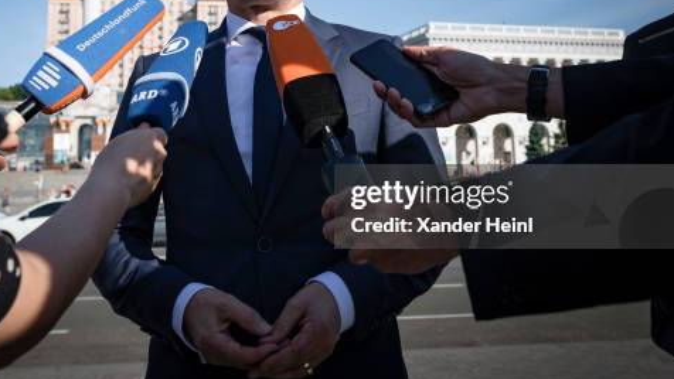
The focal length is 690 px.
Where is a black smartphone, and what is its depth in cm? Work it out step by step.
Pixel: (404, 77)
Opposite edges: (358, 50), (448, 103)
Apparent size = √((448 - 358)² + (103 - 50)²) = 104 px
Actual size ≈ 12.4 cm
Distance = focal length · actual size / apparent size = 690 · 12.4 / 104 = 82.3 cm
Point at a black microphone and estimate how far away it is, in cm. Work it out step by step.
Pixel: (312, 96)
Opposite edges: (278, 16), (349, 185)
Apparent size = √((349 - 278)² + (185 - 16)²) = 183 px
Actual size ≈ 20.7 cm
Distance = focal length · actual size / apparent size = 690 · 20.7 / 183 = 78.0 cm
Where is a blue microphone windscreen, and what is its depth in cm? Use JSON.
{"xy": [91, 53], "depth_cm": 89.9}
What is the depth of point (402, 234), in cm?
64.3
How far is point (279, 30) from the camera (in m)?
0.83
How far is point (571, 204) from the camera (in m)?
0.59
